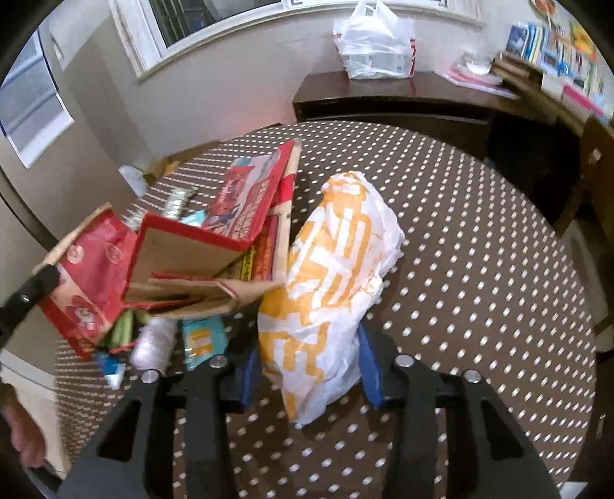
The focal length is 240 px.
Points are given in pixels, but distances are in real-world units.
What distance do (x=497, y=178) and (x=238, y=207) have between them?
242mm

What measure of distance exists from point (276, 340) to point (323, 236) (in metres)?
0.050

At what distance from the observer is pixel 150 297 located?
100mm

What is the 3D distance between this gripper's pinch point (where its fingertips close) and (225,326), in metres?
0.058

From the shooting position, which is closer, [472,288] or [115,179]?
[472,288]

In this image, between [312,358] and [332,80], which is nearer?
[312,358]

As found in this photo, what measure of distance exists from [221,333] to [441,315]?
0.137 m

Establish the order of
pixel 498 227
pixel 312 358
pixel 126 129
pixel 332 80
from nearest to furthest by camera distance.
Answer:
pixel 312 358 < pixel 498 227 < pixel 332 80 < pixel 126 129

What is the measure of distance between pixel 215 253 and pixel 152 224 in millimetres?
34

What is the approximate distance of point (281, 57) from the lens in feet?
2.303

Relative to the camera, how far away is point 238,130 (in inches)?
40.00

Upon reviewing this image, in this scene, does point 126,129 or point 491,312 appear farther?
point 126,129

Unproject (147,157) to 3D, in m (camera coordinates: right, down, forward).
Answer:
(-0.984, -0.616, 1.106)

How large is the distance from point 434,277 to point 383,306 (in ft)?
0.129

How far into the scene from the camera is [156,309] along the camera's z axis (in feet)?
0.336

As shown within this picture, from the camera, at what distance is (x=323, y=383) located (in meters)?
0.088

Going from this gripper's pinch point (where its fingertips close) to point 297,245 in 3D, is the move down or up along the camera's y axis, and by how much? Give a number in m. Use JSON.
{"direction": "up", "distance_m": 0.042}

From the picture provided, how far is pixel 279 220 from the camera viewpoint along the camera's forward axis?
129mm

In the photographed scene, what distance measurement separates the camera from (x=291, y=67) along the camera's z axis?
0.740 metres

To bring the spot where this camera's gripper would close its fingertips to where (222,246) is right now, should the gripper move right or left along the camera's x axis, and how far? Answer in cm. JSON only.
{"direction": "left", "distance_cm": 4.1}

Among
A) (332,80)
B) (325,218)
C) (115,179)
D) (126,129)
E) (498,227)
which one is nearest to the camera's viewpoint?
(325,218)

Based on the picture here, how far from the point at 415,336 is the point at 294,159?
0.148 metres

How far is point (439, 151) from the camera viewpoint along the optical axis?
0.679 feet

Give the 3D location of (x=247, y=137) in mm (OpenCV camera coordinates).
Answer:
(-88, -172, 299)

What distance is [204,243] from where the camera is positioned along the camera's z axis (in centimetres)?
9.8

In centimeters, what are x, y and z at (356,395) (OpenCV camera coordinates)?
(2.5, 7.2, 10.7)

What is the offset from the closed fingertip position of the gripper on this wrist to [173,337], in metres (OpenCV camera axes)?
(-0.094, 0.018, 0.008)
